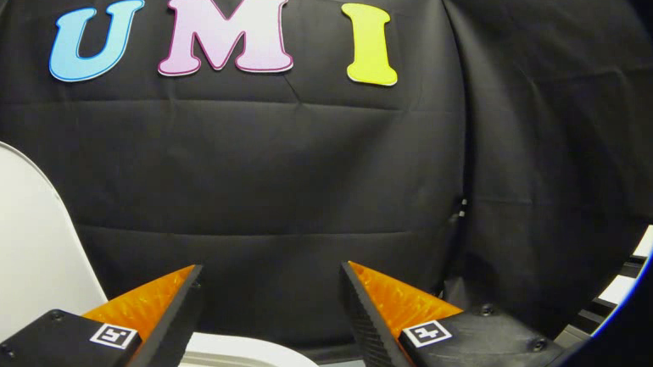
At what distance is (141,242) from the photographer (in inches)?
22.83

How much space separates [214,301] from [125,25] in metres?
0.94

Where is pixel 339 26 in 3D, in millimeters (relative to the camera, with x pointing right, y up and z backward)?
(59, 520, -694)

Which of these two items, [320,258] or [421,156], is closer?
[320,258]

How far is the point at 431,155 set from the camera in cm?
79.7

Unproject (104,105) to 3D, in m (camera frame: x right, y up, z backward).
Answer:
(-0.570, 0.223, -0.526)

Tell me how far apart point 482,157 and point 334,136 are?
479 millimetres

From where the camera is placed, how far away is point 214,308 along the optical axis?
0.65m

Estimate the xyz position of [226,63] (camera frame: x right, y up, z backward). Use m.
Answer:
(-0.251, 0.353, -0.620)

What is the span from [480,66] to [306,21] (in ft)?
1.89

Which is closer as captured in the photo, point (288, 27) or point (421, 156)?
point (288, 27)

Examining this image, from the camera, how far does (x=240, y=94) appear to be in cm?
63.8

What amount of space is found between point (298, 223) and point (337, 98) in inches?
15.30

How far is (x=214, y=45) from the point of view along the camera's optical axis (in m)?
0.60

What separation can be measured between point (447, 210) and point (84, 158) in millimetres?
1071

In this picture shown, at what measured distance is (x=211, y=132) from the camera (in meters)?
0.62

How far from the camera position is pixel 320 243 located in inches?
28.32

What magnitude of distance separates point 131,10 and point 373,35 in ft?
2.46

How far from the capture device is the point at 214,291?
0.65 m

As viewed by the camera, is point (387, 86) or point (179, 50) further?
point (387, 86)

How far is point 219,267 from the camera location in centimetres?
64.6
